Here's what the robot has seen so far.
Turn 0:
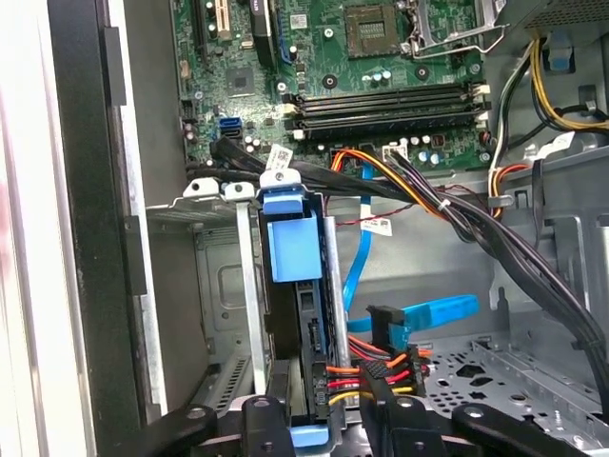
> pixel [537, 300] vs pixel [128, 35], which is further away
Pixel [537, 300].
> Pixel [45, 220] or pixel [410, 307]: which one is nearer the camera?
Pixel [410, 307].
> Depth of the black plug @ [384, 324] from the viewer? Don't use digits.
Nineteen centimetres.
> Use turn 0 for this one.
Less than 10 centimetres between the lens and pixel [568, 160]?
No.
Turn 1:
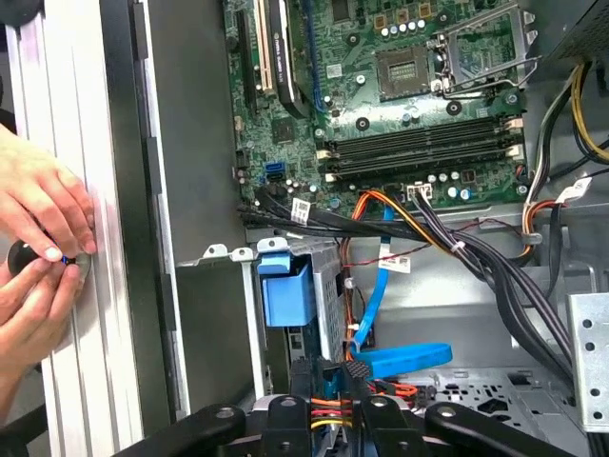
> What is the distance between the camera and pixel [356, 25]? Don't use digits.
Thirty-three centimetres.
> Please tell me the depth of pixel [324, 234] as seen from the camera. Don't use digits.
Twenty-eight centimetres.
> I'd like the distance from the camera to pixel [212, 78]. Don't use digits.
Thirty-two centimetres.
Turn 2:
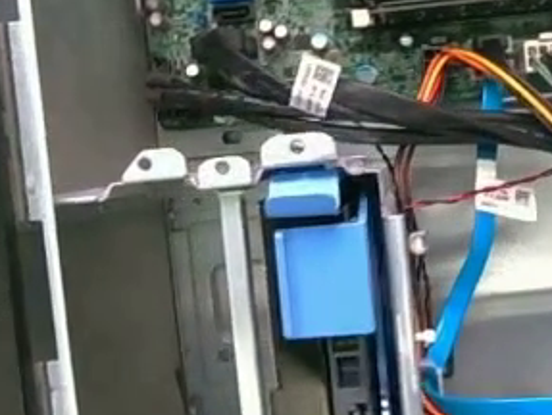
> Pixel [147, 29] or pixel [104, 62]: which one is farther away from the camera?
Pixel [147, 29].
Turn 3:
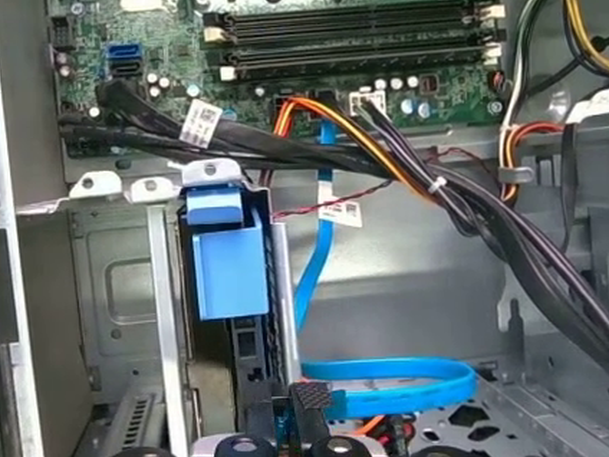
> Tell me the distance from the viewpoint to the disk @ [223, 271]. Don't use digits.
Seventeen centimetres.
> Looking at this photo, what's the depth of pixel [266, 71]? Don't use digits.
Twenty-eight centimetres.
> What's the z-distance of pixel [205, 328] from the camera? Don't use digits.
Eighteen centimetres.
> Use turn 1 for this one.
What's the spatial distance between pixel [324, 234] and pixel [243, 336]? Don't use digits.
Thirteen centimetres.
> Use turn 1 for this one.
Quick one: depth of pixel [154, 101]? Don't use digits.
Twenty-one centimetres.
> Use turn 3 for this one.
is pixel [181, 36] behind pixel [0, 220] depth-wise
Yes.
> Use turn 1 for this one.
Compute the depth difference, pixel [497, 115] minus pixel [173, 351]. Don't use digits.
Eight centimetres.
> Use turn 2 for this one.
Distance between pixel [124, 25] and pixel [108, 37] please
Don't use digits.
Two centimetres.
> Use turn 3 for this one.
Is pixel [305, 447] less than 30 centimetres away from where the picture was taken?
Yes.
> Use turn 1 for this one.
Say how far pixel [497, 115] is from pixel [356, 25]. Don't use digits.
Fourteen centimetres.
